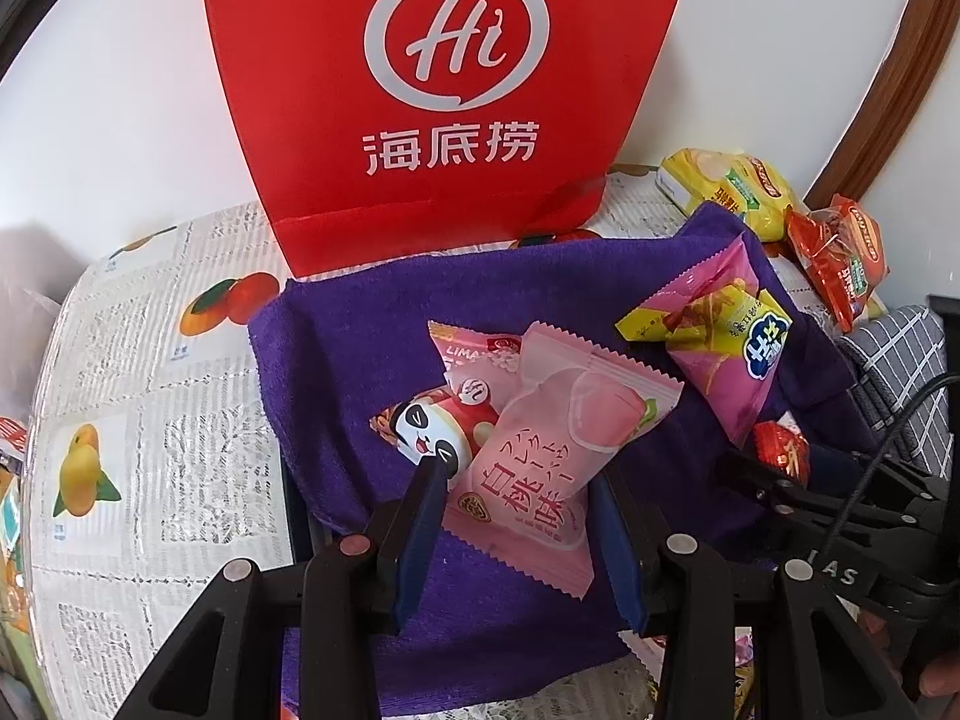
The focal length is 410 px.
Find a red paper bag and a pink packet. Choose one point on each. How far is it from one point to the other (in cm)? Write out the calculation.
Red paper bag: at (433, 79), depth ≈ 15.4 cm
Pink packet: at (583, 398), depth ≈ 12.0 cm
Gap across the image ≈ 15.6 cm
Depth gap = 15.4 - 12.0 = 3.4 cm
Straight-line distance = √(gap across the image² + depth gap²) = √(15.6² + 3.4²) = 16.0 cm
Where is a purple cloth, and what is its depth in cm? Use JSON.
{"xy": [345, 347], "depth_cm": 20.6}
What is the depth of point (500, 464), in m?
0.118
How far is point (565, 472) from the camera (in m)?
0.112
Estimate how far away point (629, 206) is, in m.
0.336
